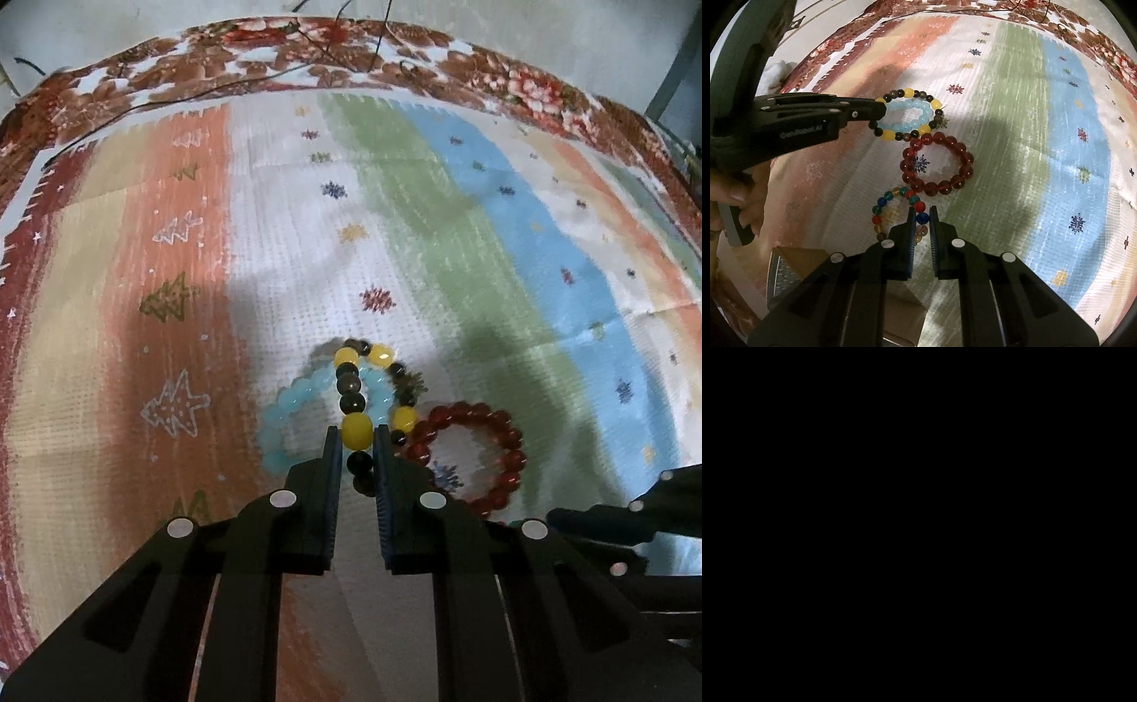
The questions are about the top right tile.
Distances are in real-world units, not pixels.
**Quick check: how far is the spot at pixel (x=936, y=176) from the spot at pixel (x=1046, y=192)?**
About 11.6 centimetres.

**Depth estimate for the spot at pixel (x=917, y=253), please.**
About 13.8 centimetres.

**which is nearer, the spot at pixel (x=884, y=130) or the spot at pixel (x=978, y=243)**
The spot at pixel (x=978, y=243).

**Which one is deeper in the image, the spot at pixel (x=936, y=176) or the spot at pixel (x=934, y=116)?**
The spot at pixel (x=934, y=116).

